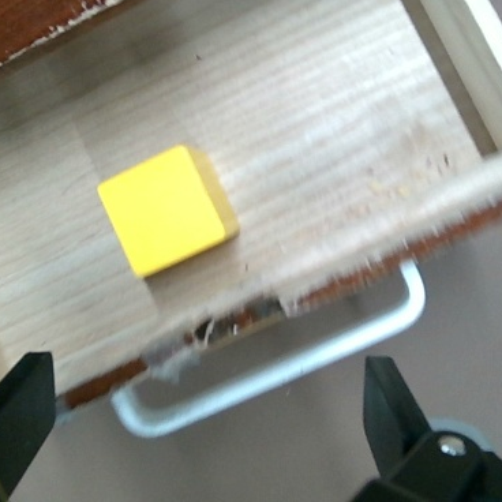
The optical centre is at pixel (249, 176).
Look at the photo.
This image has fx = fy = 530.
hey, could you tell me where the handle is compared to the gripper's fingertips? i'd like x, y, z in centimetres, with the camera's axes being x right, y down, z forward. 3.0, 3.7, 9.6
